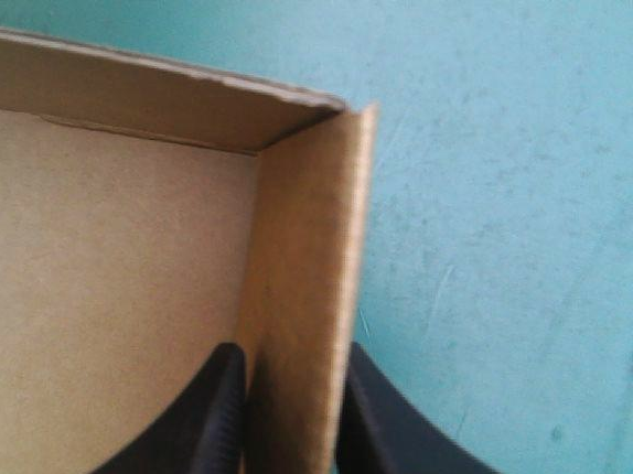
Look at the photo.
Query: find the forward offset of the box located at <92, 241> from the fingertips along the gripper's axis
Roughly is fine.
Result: Roughly 6 cm.
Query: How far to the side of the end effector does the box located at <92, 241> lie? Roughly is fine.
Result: Left 6 cm.
